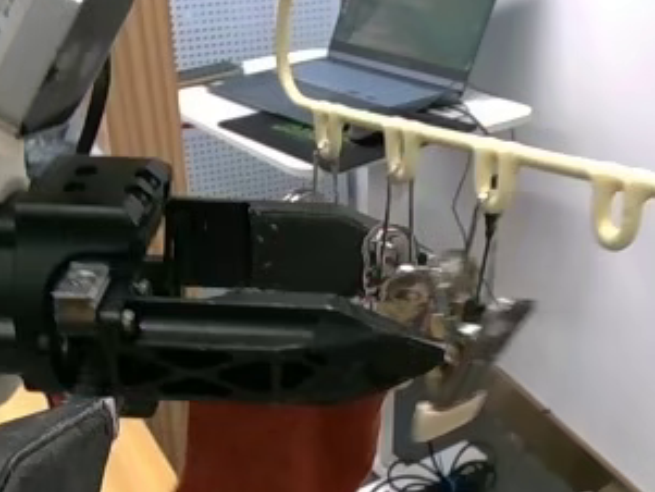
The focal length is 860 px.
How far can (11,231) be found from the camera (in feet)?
0.638

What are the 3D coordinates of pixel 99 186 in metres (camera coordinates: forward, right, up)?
(0.205, -0.054, 0.014)

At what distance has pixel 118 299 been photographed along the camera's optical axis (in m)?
0.186

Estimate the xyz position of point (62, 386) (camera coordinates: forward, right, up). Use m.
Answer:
(0.200, -0.063, -0.033)

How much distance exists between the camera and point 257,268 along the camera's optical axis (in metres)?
0.231

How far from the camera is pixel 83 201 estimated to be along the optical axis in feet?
0.644

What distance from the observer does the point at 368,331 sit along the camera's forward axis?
0.575 feet

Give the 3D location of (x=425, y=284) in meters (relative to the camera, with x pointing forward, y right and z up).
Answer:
(0.198, 0.023, -0.009)

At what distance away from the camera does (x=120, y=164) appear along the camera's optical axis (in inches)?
8.69

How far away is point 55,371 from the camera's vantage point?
0.196m

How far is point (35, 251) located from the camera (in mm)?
192

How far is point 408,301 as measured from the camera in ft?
0.649

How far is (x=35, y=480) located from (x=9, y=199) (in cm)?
13.4
